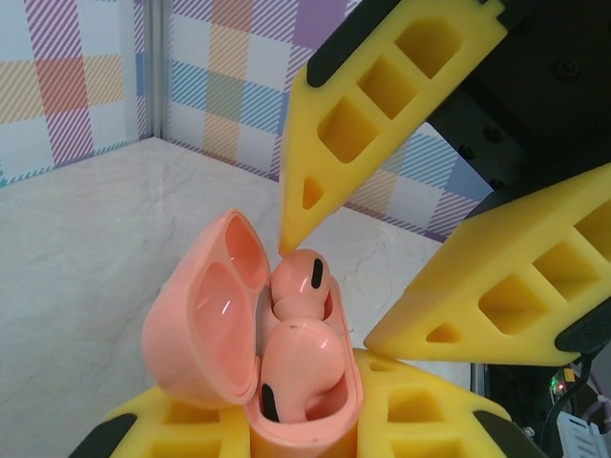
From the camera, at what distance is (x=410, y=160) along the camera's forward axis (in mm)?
702

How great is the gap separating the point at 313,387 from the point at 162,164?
0.74 metres

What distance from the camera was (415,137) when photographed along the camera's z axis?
681mm

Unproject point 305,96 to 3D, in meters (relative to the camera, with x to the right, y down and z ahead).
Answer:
(0.001, -0.027, 0.076)

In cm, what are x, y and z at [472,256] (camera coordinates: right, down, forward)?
(3.9, 0.6, 8.5)

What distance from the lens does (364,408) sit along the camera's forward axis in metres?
0.06

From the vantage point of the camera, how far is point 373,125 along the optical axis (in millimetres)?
75

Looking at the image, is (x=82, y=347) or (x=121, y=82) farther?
(x=121, y=82)

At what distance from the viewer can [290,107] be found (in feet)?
0.25

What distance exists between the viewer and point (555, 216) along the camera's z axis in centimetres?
7.2

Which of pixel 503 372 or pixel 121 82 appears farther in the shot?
pixel 121 82

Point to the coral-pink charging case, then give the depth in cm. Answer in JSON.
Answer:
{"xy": [205, 320], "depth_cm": 6.5}

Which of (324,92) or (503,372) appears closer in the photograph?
(324,92)

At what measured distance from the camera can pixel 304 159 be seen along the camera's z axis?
7.7cm

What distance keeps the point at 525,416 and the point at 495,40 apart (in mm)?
433

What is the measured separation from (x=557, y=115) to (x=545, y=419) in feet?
1.32

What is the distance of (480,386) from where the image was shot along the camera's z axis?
1.371ft

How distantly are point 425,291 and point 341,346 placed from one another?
1.37 inches
